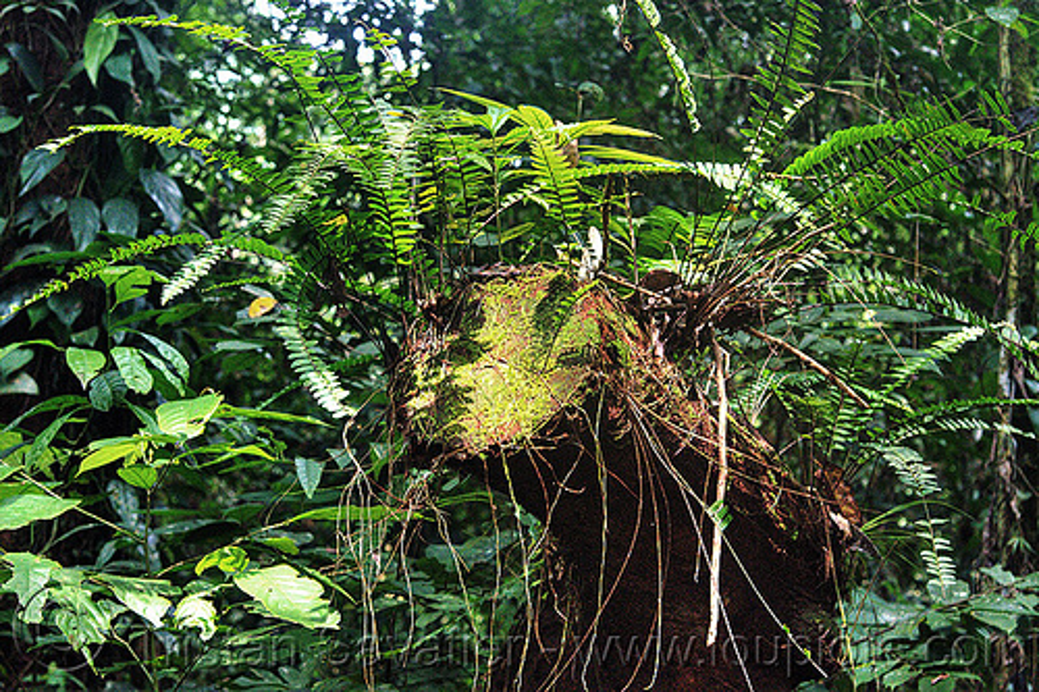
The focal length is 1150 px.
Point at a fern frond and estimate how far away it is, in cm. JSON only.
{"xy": [181, 142], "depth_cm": 183.9}
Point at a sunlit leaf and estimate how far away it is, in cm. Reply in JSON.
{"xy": [289, 595], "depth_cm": 159.3}
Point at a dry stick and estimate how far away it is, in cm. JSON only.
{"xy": [720, 489], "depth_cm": 149.5}
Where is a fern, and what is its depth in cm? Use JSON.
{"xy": [109, 262], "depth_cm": 197.5}
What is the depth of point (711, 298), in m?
1.664
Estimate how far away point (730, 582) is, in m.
1.666
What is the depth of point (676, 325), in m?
1.686
